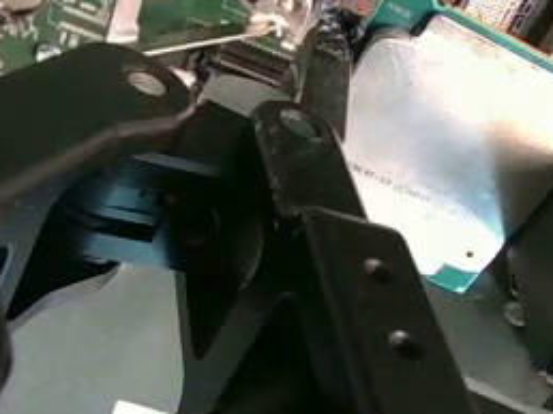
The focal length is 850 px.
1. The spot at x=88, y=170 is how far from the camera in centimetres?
9.7 cm
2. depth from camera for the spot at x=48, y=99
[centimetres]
9.8 cm
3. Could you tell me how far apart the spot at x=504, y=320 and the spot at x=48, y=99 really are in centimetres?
22.4 cm
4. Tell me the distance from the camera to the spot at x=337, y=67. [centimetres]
13.6 cm
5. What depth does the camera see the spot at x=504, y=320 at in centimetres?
28.9 cm
